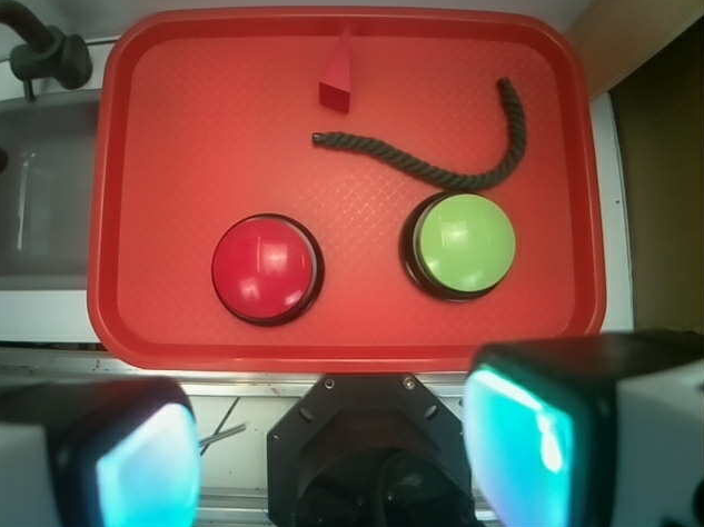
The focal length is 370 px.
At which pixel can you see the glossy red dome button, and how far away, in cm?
(266, 269), 25.7 cm

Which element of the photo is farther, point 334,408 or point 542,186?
point 542,186

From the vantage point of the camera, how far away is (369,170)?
11.81 inches

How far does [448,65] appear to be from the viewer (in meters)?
0.314

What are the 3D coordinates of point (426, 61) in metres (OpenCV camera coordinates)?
(0.065, -0.174, 0.314)

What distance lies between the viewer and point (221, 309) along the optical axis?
28.3 centimetres

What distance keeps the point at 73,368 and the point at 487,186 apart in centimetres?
37.2

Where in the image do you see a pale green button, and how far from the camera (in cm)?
[462, 244], 26.5 cm

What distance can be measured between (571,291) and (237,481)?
30.9 centimetres

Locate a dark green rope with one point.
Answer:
[444,177]

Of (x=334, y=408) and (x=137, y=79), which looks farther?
(x=137, y=79)

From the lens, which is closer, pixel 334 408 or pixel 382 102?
pixel 334 408

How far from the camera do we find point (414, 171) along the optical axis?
0.295 metres

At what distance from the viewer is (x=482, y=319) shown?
292 mm

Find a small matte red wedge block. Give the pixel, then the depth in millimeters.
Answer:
(337,79), 283 millimeters

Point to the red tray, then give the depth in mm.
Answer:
(164, 119), 298 mm

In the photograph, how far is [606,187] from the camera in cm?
32.3

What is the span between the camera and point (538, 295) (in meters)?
0.297

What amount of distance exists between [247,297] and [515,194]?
0.752ft

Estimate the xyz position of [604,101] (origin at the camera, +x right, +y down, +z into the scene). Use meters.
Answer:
(0.236, -0.151, 0.333)

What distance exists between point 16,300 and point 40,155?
0.131 m

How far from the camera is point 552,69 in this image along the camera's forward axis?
32.0 centimetres
